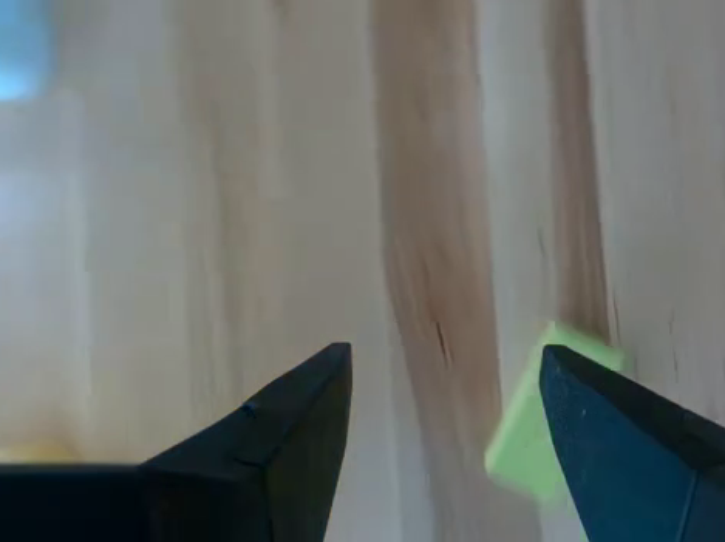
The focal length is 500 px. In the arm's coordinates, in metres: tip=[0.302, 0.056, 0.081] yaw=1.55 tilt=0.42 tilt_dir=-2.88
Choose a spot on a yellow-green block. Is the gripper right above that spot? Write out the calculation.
Yellow-green block: at (532, 440)
Spot straight below the gripper: (464, 342)
Error right in the image: about 0.026 m
Error up in the image: about -0.039 m
Image right, in the arm's axes = (cos(yaw), sin(yaw)) = (cos(1.55), sin(1.55)) = (0.021, 1.000)
Image up, in the arm's axes = (-sin(yaw), cos(yaw)) = (-1.000, 0.021)
Move = error right * image right + error up * image up = 0.026 * (0.021, 1.000) + (-0.039) * (-1.000, 0.021) = (0.040, 0.025) m
New position = tip + move = (0.302, 0.056) + (0.040, 0.025) = (0.342, 0.081) m
Length of the move = sqrt(0.040^2 + 0.025^2) = 0.047 m
Lined up (within 0.02 m)? 0.047 >= 0.02, so no
